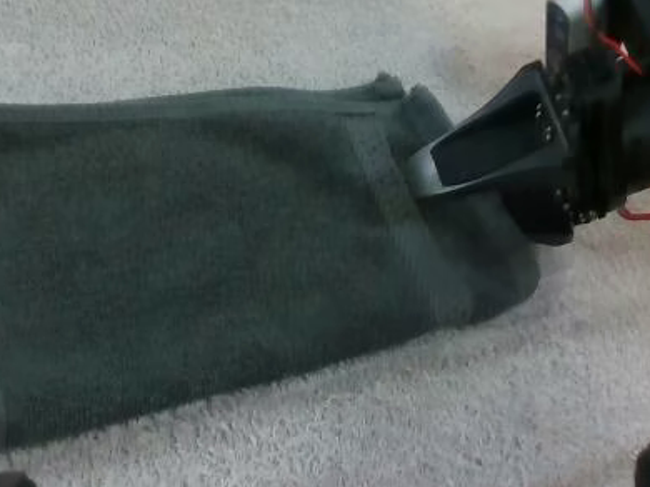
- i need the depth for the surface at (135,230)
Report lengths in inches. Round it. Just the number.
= 17
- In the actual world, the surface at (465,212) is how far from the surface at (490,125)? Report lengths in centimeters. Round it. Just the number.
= 7
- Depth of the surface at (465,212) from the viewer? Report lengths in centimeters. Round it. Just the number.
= 53
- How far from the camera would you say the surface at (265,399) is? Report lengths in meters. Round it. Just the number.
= 0.42
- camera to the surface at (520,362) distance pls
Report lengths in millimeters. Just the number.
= 505
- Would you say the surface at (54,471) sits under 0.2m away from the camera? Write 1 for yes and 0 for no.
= 0
